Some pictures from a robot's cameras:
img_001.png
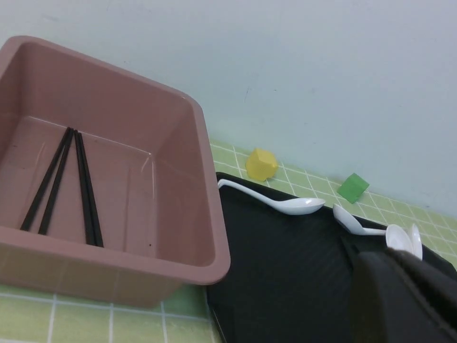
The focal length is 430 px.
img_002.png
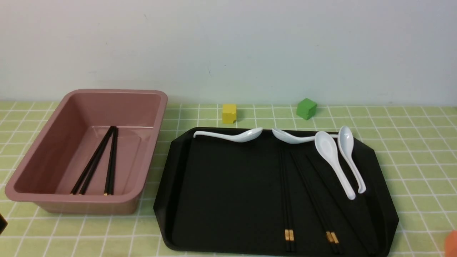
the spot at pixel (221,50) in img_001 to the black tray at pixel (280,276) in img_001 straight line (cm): 31.4
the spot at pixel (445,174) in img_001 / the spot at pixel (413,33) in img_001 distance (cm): 32.0
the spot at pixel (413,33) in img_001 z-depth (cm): 63.0
